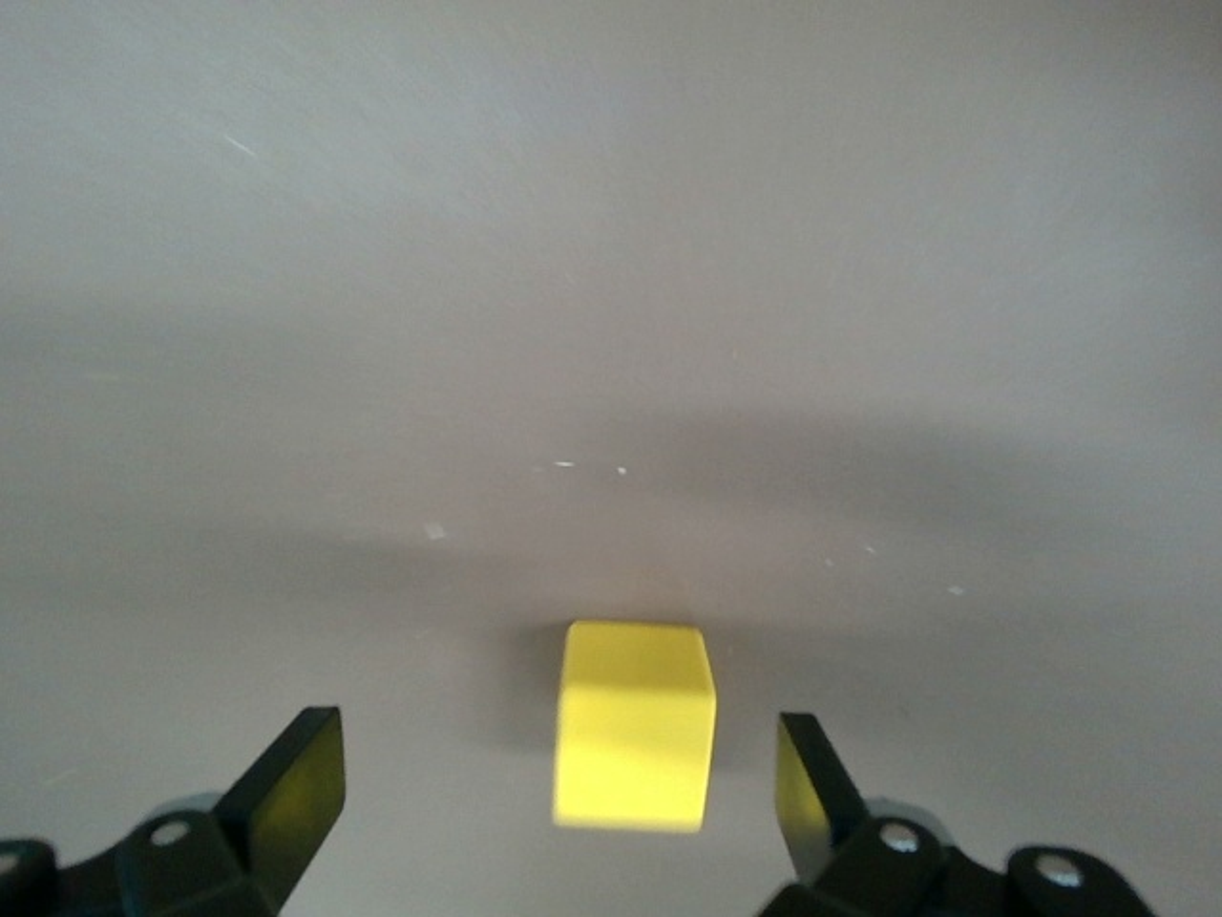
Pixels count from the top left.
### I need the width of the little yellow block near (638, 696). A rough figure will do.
0.05m

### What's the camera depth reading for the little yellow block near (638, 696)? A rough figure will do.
0.23m

